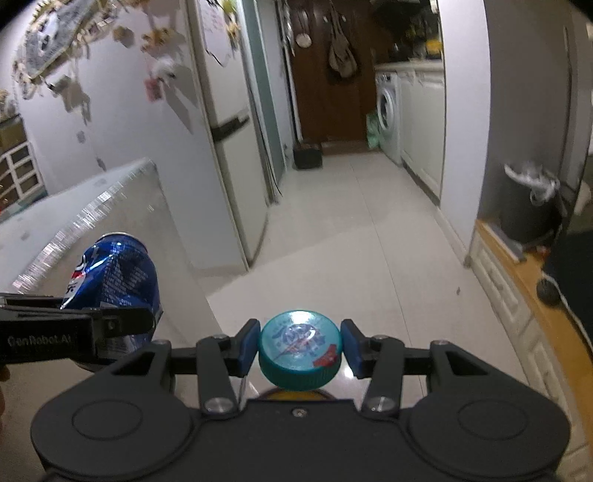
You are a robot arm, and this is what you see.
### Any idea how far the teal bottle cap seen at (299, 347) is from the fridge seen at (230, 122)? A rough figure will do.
Approx. 1.2 m

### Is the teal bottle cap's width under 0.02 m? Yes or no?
No

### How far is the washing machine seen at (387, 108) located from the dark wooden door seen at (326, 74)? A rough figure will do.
Approx. 0.9 m

